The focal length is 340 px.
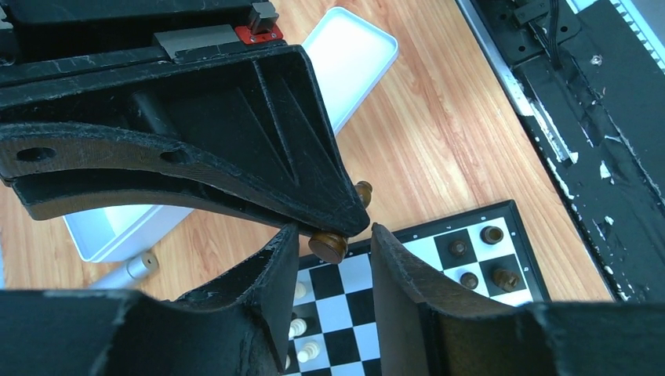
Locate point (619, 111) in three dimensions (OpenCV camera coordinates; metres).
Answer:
(0.253, -0.072, 0.302)

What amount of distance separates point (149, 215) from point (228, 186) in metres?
0.300

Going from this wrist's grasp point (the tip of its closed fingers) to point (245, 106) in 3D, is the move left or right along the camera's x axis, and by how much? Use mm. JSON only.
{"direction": "left", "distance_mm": 34}

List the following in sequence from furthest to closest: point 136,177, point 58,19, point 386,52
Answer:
point 386,52
point 136,177
point 58,19

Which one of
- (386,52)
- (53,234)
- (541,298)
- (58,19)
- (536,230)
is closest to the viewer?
(58,19)

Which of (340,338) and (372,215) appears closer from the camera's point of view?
(340,338)

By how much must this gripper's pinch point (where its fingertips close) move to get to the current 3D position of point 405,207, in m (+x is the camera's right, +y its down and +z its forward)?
(0.069, -0.001, 0.195)

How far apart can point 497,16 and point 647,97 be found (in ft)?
0.504

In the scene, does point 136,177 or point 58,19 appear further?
point 136,177

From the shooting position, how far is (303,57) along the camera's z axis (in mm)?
133

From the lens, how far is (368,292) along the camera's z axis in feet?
1.069

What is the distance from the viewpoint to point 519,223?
29.9cm

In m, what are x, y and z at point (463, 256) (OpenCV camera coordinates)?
(0.114, 0.059, 0.308)

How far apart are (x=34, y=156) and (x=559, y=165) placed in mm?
363

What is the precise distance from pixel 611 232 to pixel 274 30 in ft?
1.063

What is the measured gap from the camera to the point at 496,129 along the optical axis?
33.2 centimetres

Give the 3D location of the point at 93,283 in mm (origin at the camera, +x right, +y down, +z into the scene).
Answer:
(-296, 112, 405)

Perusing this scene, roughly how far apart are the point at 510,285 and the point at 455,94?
7.58 inches

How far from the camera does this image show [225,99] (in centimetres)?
12.4

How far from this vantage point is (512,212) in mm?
302

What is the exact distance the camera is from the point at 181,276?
40.5 centimetres

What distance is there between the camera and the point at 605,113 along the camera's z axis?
1.003 ft

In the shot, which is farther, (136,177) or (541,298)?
(541,298)

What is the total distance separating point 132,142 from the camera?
0.300 ft

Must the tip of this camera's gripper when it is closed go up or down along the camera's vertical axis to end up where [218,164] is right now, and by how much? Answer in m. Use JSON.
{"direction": "up", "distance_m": 0.026}

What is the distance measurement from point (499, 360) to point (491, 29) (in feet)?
1.248

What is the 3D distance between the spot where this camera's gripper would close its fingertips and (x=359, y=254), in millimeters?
191
